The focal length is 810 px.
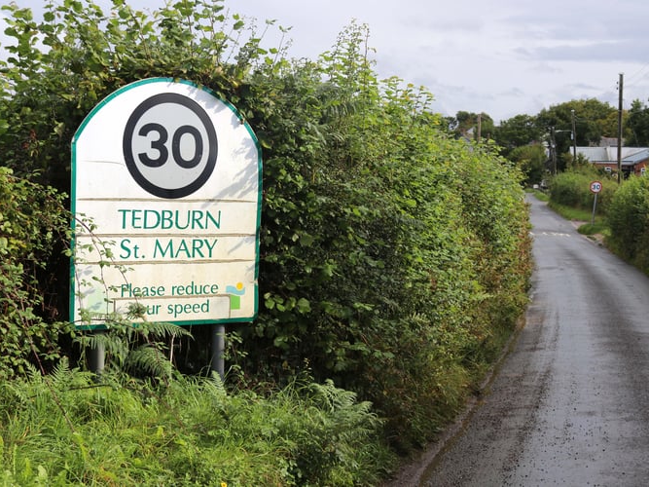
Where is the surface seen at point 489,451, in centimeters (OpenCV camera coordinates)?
(166, 208, 814)

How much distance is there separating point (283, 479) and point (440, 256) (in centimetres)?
413

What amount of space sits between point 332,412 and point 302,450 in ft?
2.04

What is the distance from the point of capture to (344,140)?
278 inches

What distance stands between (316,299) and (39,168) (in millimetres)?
2476

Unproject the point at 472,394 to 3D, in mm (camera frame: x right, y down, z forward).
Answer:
(1966, 2011, 10808)

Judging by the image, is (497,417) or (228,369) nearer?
(228,369)

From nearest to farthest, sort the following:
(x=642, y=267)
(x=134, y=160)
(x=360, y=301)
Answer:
(x=134, y=160) < (x=360, y=301) < (x=642, y=267)

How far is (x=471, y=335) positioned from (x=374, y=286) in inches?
207

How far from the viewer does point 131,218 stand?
18.9 feet

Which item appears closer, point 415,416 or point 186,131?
point 186,131

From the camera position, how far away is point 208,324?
6502 mm

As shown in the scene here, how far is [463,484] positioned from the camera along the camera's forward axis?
23.2 feet

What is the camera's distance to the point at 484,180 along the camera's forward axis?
49.3 ft

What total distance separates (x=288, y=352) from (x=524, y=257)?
56.3 feet

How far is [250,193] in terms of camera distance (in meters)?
6.27

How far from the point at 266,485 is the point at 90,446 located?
3.93ft

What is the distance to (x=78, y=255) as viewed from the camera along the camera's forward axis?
552cm

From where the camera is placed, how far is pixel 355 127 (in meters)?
7.43

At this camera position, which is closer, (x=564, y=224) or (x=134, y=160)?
(x=134, y=160)

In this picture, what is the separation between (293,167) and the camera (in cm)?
653

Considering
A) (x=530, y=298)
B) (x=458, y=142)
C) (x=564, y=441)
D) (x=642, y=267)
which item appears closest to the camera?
(x=564, y=441)

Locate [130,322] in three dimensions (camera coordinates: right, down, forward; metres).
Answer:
(-1.33, 0.55, 5.62)
